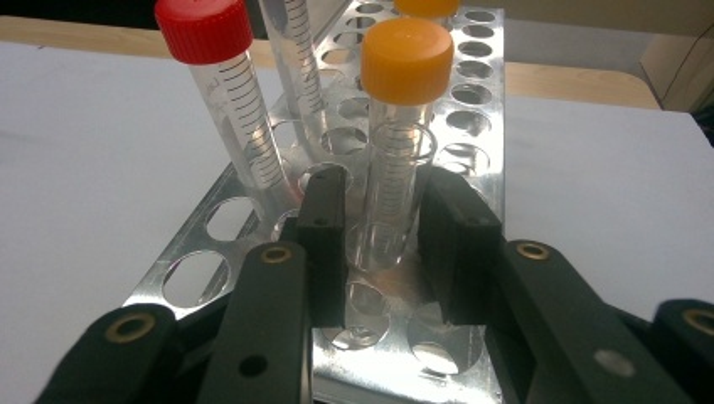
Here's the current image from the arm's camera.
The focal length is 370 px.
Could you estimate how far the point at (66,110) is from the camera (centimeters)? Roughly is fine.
The depth is 30 cm.
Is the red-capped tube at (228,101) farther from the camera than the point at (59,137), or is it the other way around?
Farther: the point at (59,137)
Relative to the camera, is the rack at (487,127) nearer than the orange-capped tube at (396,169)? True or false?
False
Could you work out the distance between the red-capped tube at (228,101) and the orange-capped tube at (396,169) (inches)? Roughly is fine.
Looks like 2 in.
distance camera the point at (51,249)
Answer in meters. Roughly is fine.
I'd estimate 0.20 m.
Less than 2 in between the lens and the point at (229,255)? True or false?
False
